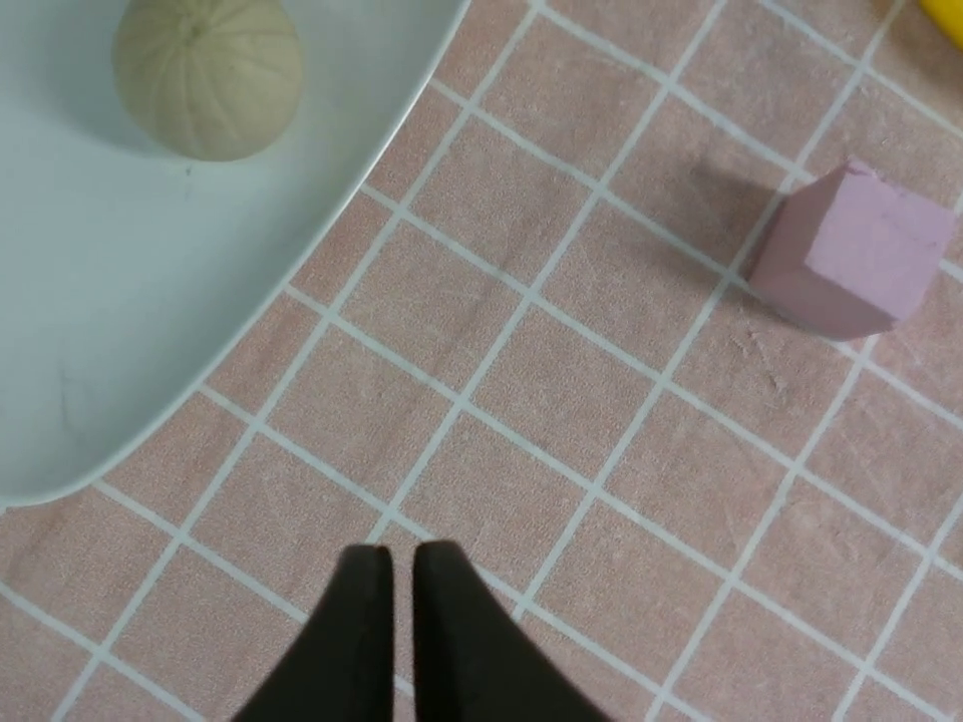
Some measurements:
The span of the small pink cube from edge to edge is 4.9 centimetres.
